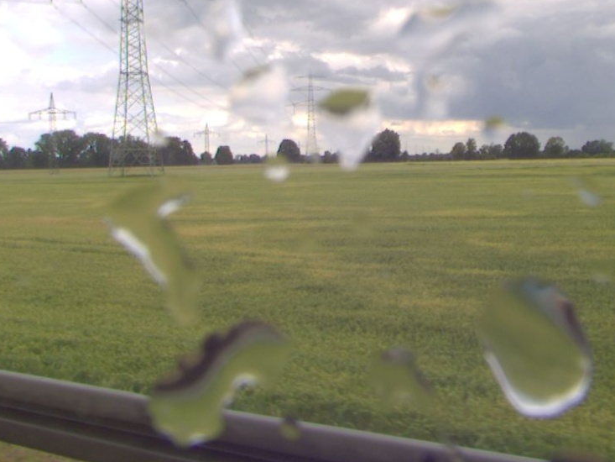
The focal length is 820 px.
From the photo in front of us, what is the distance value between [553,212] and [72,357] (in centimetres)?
3481

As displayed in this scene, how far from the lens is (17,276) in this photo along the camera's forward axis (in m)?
21.6

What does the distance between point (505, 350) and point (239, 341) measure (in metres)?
4.13

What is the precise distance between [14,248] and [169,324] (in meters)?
16.3

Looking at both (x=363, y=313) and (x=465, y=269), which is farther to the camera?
(x=465, y=269)

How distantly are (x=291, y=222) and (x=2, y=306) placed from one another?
23.3 meters

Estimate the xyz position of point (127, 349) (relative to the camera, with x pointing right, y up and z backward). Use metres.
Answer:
(-2.63, -1.67, -12.41)

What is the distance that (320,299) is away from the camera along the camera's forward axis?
57.1ft

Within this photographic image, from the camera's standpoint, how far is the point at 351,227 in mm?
36208

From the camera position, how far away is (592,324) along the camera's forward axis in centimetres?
1429

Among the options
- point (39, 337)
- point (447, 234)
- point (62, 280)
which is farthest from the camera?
point (447, 234)

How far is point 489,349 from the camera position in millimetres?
12570

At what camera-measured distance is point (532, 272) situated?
68.5ft

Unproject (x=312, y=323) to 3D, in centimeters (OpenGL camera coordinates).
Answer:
(11, -157, -1473)

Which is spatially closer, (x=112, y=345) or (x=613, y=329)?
(x=112, y=345)

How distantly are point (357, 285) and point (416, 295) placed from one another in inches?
82.3

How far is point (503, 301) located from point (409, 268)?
202 inches

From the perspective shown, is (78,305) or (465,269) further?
(465,269)

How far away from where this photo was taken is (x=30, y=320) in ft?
50.7

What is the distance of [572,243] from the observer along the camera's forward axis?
2856cm

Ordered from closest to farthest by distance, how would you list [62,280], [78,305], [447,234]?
[78,305]
[62,280]
[447,234]

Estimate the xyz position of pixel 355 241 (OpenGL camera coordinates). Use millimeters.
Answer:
(1781, -360, -30114)

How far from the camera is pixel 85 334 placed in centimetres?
1362
